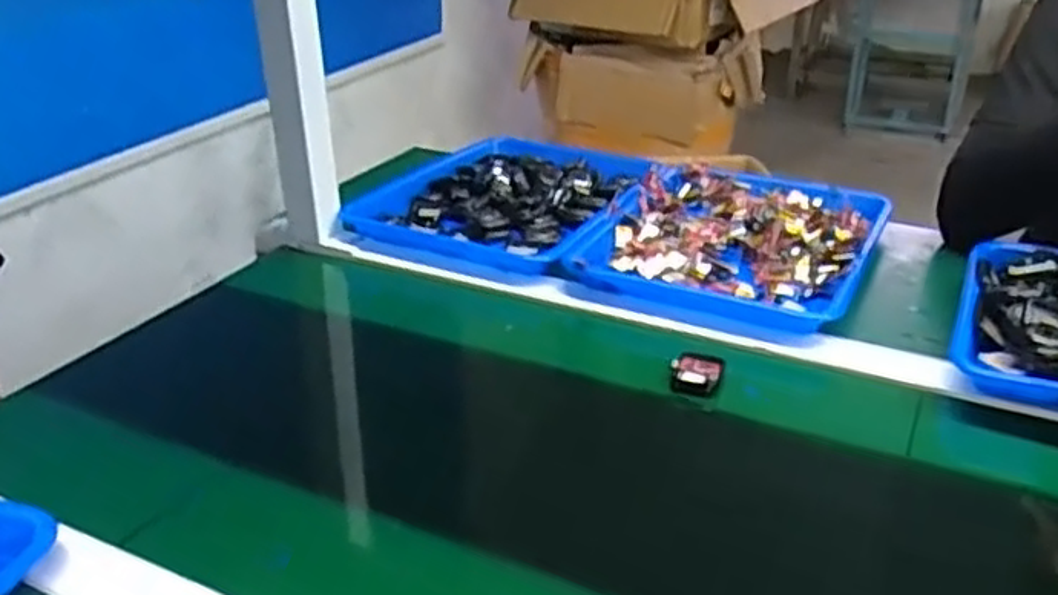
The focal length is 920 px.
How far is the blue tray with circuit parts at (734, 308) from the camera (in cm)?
92.5
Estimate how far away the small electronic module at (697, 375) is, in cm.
71.8
